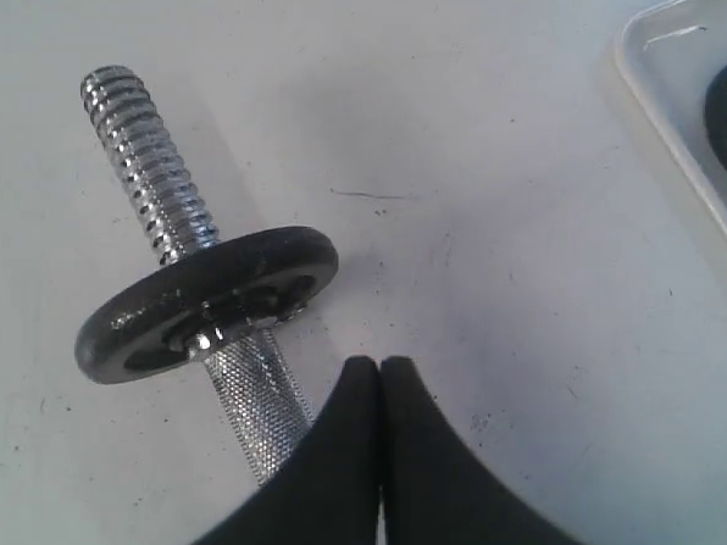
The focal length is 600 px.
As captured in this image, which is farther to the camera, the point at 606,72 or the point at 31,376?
the point at 606,72

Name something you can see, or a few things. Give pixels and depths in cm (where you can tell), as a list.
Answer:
- disc (214, 300)
- knurled bar (260, 409): 18.4 cm

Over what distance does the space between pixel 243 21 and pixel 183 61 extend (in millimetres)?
38

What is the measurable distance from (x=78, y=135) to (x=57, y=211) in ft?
0.125

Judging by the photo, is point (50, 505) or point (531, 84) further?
point (531, 84)

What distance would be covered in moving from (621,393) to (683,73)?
0.183 meters

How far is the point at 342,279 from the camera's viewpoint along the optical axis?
0.855ft

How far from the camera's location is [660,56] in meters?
0.325

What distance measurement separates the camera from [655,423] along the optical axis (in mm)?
258

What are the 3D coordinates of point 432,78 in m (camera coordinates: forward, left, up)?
(0.302, -0.035, 0.099)

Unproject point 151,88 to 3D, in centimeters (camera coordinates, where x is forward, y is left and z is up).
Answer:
(28.7, 10.1, 8.8)

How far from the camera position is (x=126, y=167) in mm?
199

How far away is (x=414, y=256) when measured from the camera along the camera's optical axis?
0.267 meters

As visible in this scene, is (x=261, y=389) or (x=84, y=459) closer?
(x=261, y=389)

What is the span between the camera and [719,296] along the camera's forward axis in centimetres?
28.1

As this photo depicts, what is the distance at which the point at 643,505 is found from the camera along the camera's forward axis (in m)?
0.248

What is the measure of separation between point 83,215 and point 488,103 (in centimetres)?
19.8

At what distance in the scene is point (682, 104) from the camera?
12.42 inches
